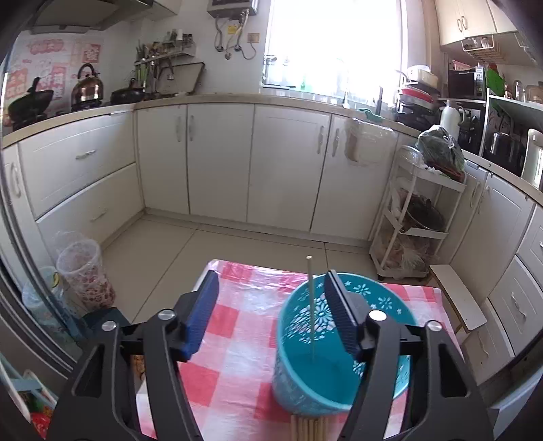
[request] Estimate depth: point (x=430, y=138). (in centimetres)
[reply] approx. 66.7 cm
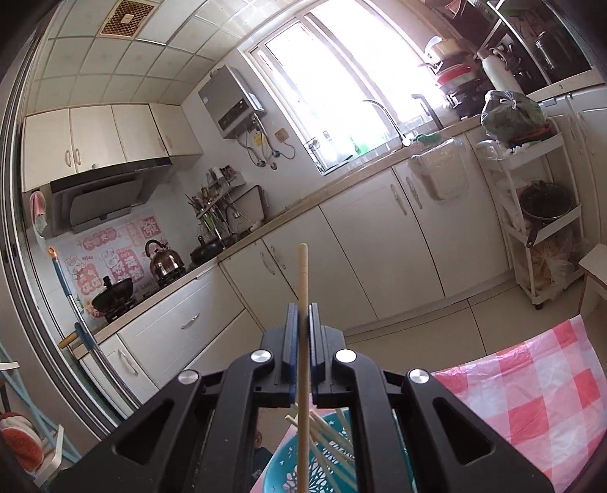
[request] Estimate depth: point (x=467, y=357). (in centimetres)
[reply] approx. 68.2 cm
